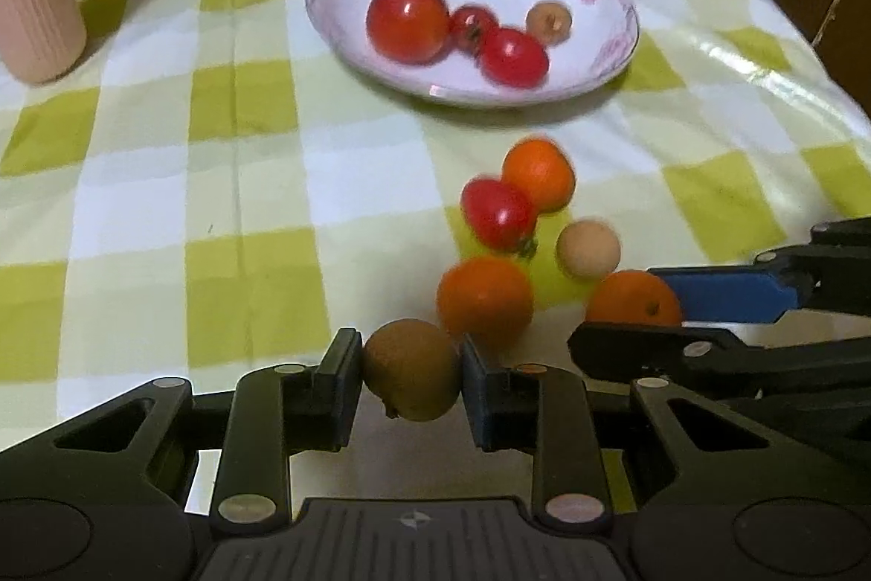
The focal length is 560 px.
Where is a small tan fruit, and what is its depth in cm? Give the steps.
Pixel: (587, 245)
Opposite edges: (555, 249), (621, 249)
Size in the image = 621 - 555 = 66 px
True size ~ 2.7 cm
Distance from the camera = focal length * true size / size in the image = 560 * 2.7 / 66 = 22.9 cm
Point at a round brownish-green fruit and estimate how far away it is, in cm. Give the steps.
Pixel: (409, 366)
Opposite edges: (412, 318), (412, 420)
Size in the image = 420 - 318 = 102 px
True size ~ 2.8 cm
Distance from the camera = focal length * true size / size in the image = 560 * 2.8 / 102 = 15.4 cm
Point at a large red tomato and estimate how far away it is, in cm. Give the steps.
Pixel: (409, 13)
Opposite edges: (366, 22), (448, 22)
Size in the image = 448 - 366 = 82 px
True size ~ 4.1 cm
Distance from the camera = focal length * true size / size in the image = 560 * 4.1 / 82 = 28.0 cm
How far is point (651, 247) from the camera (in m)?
0.236
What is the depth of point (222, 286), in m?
0.212
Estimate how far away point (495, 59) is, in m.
0.263
